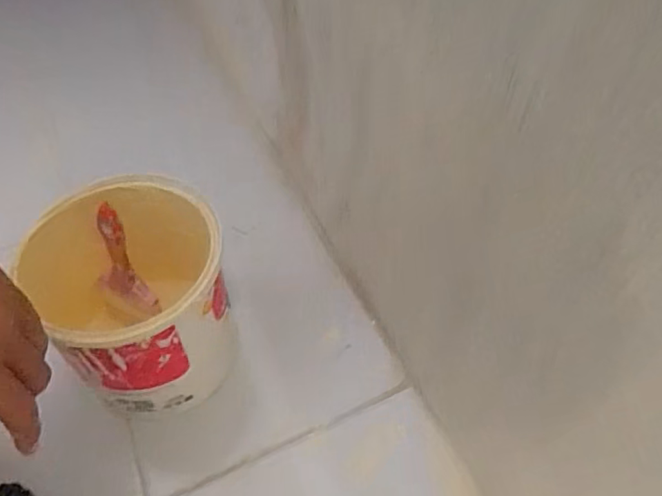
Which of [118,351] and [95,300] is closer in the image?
[118,351]

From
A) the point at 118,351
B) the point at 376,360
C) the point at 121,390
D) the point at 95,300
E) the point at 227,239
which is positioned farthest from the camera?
the point at 227,239

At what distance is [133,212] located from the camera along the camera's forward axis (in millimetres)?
539

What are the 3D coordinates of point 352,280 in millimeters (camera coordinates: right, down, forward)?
(26, 40, 631)

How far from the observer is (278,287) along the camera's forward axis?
65.2cm

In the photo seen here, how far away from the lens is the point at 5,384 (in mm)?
254

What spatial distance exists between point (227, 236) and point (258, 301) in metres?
0.098

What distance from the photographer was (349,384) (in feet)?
1.907

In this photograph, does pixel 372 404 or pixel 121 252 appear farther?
pixel 372 404

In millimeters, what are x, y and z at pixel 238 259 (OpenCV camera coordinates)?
(-120, 15, 665)

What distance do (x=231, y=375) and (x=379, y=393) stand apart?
170mm

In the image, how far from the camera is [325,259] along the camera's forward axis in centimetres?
64.1

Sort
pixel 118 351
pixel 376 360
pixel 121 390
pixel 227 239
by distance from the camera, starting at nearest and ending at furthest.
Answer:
pixel 118 351 → pixel 121 390 → pixel 376 360 → pixel 227 239

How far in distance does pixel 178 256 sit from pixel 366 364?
0.252m

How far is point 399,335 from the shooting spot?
1.969ft

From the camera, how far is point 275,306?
64.9cm

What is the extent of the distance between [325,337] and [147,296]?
0.702 ft

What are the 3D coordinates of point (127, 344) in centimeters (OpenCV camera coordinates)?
(-16.9, 8.1, 42.6)

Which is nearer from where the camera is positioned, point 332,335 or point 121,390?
point 121,390

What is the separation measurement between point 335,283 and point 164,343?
0.813 feet

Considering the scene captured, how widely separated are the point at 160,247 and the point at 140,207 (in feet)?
0.212

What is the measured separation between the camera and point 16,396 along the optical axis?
26.0 cm

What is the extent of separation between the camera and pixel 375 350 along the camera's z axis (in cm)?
60.6
